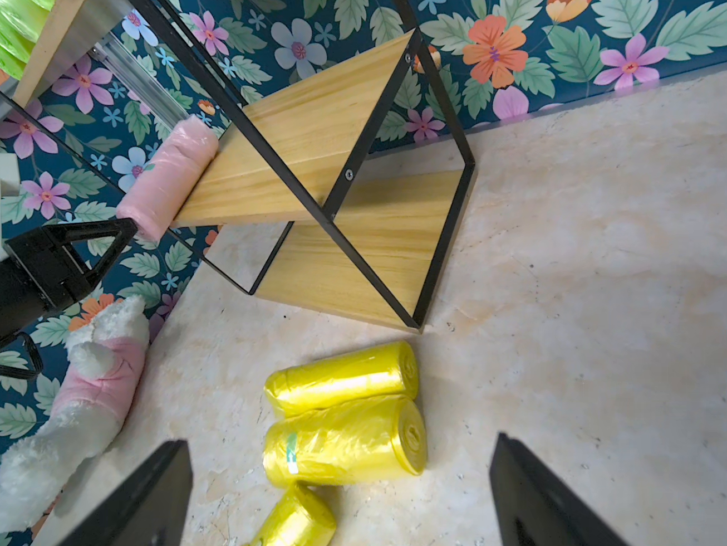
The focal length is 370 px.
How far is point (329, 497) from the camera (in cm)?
32.2
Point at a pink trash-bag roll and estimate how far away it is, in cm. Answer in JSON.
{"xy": [155, 198], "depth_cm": 38.7}
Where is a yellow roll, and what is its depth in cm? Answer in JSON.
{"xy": [359, 442], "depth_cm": 27.9}
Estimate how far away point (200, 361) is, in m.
0.549
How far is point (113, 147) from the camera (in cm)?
70.1
